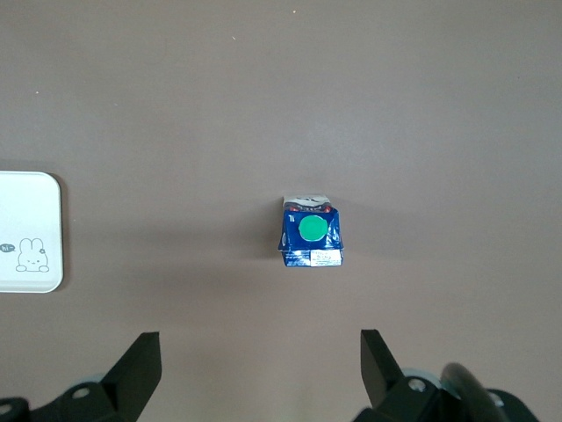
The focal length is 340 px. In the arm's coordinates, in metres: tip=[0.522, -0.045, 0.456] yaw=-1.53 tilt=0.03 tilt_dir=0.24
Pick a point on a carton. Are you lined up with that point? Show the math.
Carton: at (310, 233)
Where the gripper would land: (276, 224)
Offset right in the picture ≈ 0.045 m
Offset up in the picture ≈ 0.011 m (measured in the arm's xy plane; from this camera angle, the point appears below the landing spot)
Picture right, in the arm's axes = (cos(yaw), sin(yaw)) = (cos(-1.53), sin(-1.53)) = (0.041, -0.999)
Picture up, in the arm's axes = (-sin(yaw), cos(yaw)) = (0.999, 0.041)
Move = offset right · picture right + offset up · picture up = 0.045 · (0.041, -0.999) + 0.011 · (0.999, 0.041) = (0.013, -0.045) m
New position = tip + move = (0.522, -0.045) + (0.013, -0.045) = (0.535, -0.090) m
Distance to move = √(0.013² + (-0.045)²) = 0.047 m
Lined up (within 0.02 m)? 0.047 ≥ 0.02, so no
